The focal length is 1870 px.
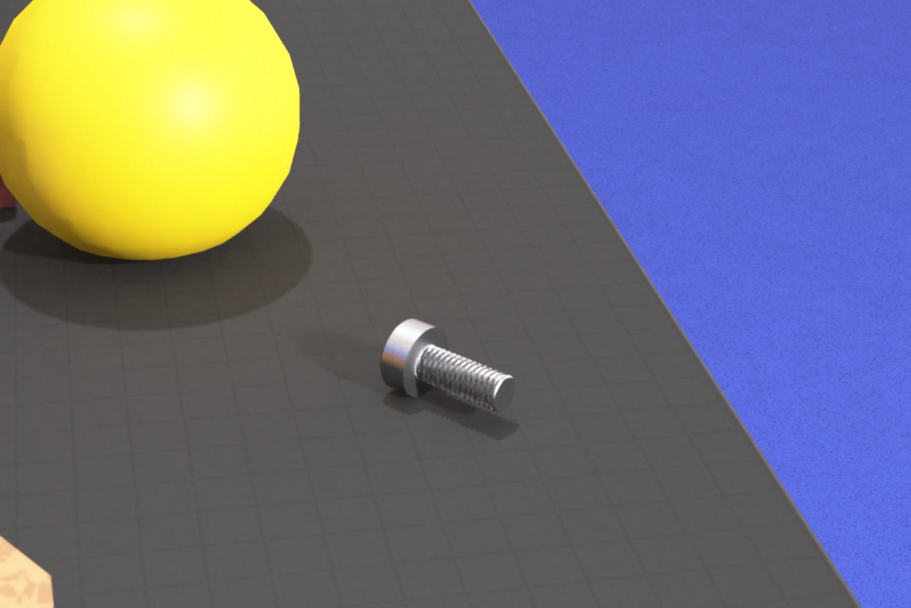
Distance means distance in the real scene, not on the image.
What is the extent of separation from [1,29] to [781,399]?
5.535 feet

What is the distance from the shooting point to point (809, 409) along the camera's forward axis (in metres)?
2.153

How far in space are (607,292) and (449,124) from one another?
10.5 cm

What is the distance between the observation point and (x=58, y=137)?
15.91 inches

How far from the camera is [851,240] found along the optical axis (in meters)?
2.550

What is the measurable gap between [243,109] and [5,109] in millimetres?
53

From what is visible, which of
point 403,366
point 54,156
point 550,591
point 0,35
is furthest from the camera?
point 0,35

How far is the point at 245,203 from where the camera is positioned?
1.387ft

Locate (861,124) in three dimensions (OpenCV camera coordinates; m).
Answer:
(0.633, -0.280, 2.919)

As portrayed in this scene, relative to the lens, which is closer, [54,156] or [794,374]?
[54,156]

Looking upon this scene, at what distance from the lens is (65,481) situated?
0.359 m

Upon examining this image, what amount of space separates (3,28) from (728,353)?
5.756 ft

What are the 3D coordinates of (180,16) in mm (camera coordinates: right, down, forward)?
(-60, -63, 409)

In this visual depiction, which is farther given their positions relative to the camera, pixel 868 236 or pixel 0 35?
pixel 868 236

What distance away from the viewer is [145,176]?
1.329 feet

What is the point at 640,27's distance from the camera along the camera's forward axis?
3.286 meters

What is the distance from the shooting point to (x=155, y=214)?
1.350 feet
